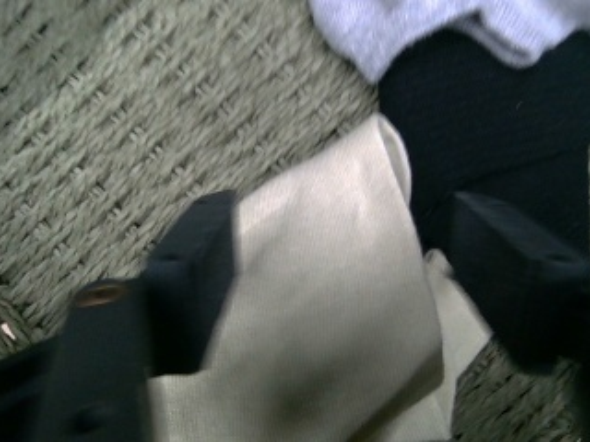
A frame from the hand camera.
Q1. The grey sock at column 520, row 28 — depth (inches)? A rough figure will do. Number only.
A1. 4

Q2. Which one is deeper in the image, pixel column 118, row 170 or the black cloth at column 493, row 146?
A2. pixel column 118, row 170

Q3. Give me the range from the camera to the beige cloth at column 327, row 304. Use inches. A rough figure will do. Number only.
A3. 5

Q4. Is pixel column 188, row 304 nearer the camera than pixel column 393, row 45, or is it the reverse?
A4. pixel column 188, row 304

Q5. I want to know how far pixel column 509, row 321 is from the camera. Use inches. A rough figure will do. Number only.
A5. 3

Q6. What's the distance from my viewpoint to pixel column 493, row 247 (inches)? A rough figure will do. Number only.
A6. 3

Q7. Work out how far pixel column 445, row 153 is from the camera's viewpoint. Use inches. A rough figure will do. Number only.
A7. 5

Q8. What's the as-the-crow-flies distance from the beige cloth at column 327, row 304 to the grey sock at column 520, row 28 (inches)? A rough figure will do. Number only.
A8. 4

